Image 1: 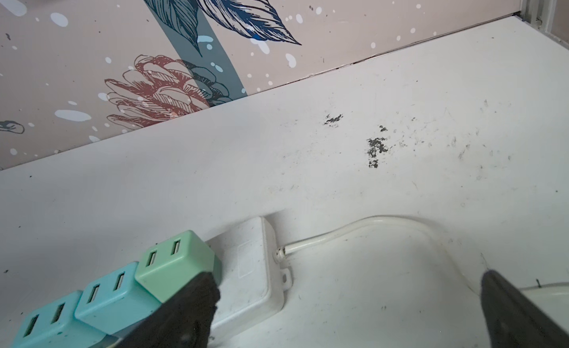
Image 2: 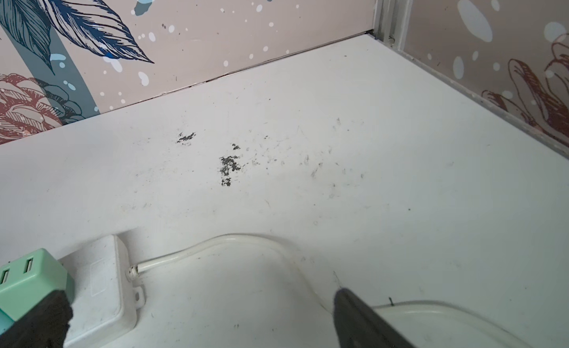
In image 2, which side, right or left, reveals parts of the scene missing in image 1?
right
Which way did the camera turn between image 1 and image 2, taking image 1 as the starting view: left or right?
right
